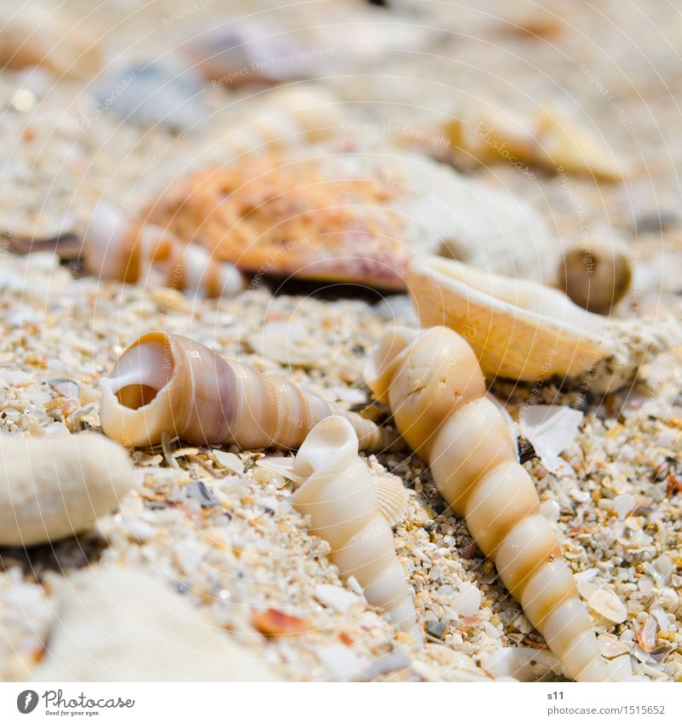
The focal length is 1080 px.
distance between the seashell near [352, 217] and the spiral seashell near [483, 480] (mm): 53
the clam shell half near [508, 320] distance from pixel [205, 263] (mm): 47
the seashell near [352, 217] distance from lens (mm): 151
estimated depth of the spiral seashell near [483, 480] (mm): 111
depth at the clam shell half (mm): 123
Distance (pixel [249, 204], pixel [614, 561]) (mm): 71
depth reading for pixel [505, 166] (mm): 194
